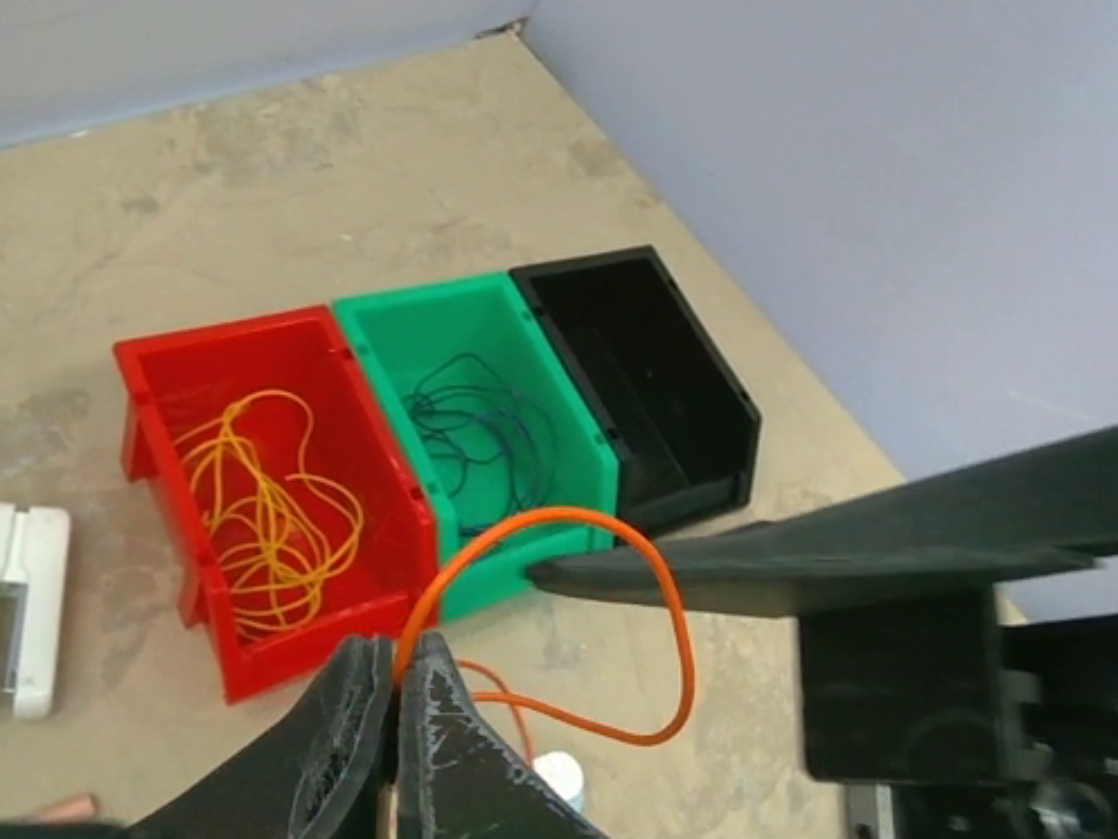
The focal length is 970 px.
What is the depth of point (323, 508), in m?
0.56
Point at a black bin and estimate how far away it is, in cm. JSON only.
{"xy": [670, 404], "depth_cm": 65.8}
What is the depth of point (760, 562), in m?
0.18
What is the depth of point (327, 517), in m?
0.55
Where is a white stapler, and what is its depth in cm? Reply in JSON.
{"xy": [19, 589], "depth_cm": 46.2}
